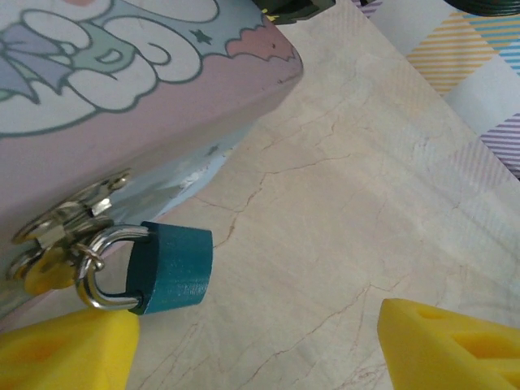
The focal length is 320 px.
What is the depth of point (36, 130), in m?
0.048
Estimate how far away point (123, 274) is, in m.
0.115
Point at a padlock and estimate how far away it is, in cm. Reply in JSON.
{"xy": [171, 263], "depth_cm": 8.5}
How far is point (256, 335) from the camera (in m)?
0.129
